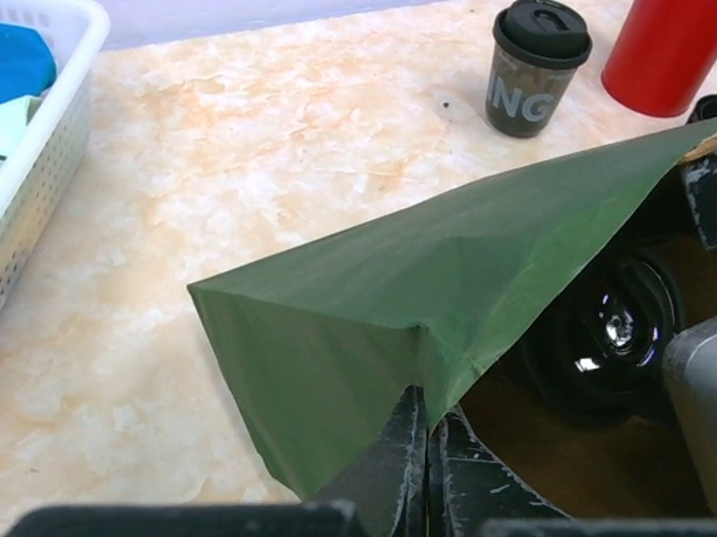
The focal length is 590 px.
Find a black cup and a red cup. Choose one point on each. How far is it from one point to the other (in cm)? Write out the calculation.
Black cup: pixel (538, 28), depth ≈ 50.2 cm
Red cup: pixel (675, 30), depth ≈ 58.2 cm
Offset across the image ≈ 15.6 cm
Depth offset = 58.2 − 50.2 = 8.0 cm
Total distance = √(offset across the image² + depth offset²) = √(15.6² + 8.0²) = 17.5 cm
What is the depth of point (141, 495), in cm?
33.7
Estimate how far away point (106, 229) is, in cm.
44.0
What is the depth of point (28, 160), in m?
0.33
